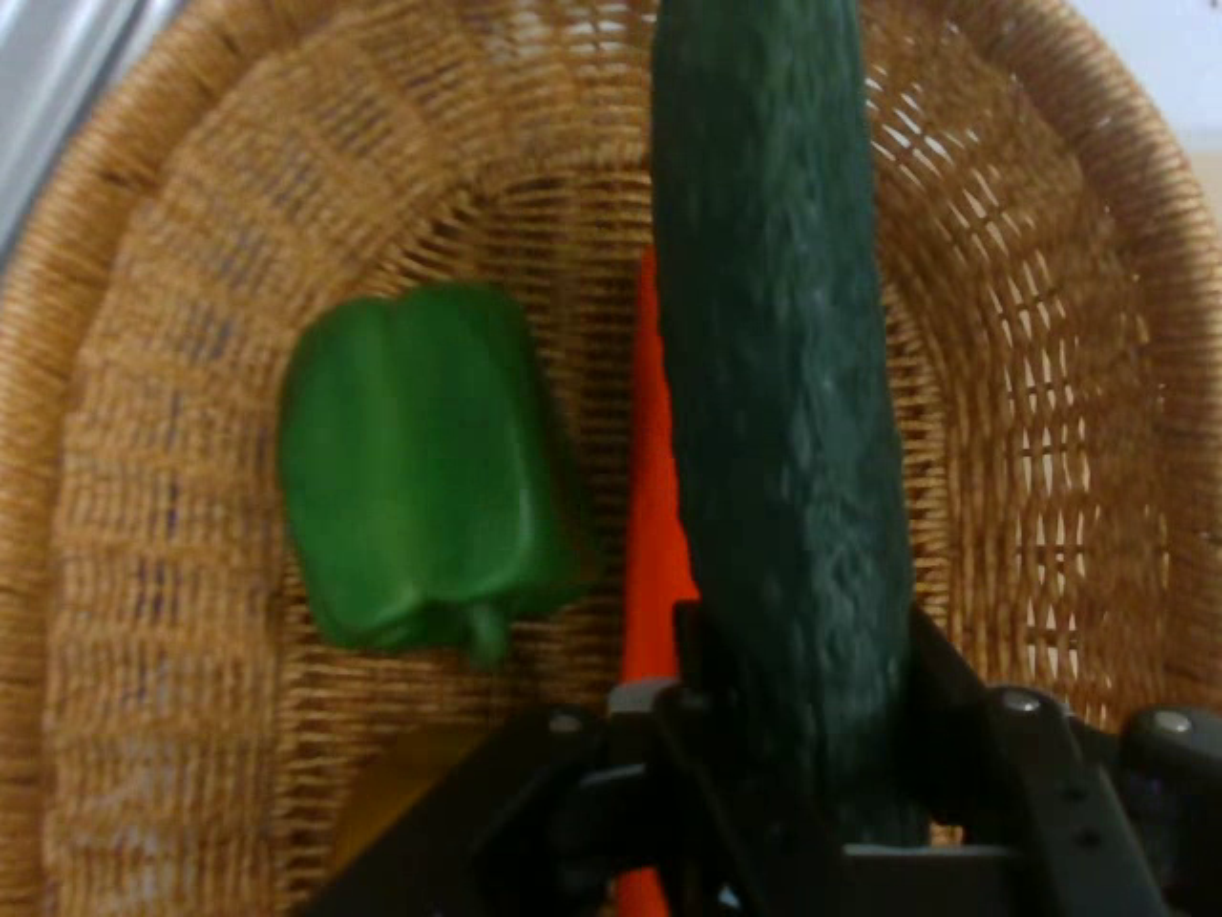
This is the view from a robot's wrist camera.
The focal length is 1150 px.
The green bell pepper has a width of 70 mm.
Of the two, the green bell pepper and the cucumber, the farther is the green bell pepper.
